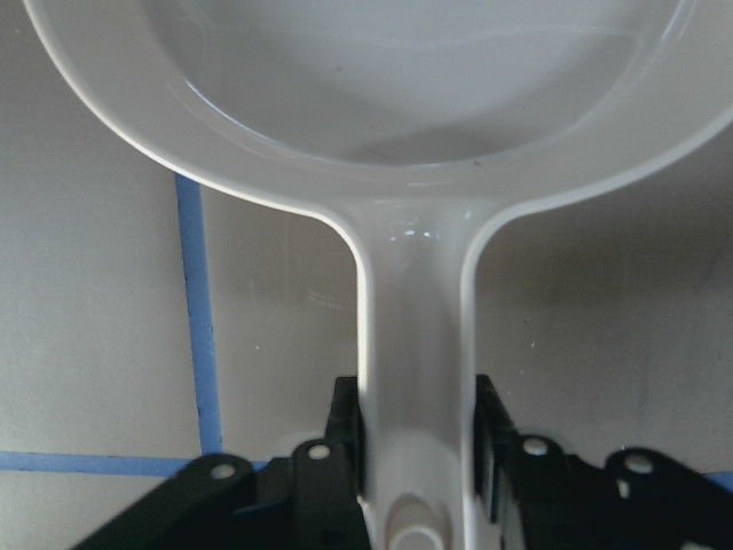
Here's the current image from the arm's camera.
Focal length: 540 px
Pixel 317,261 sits 0.217 metres from the camera.
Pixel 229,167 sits 0.156 metres from the camera.
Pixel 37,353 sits 0.234 metres from the camera.
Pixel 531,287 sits 0.216 metres from the camera.
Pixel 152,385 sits 0.235 metres from the camera.
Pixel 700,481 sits 0.098 metres from the camera.
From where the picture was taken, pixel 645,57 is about 0.180 metres away.
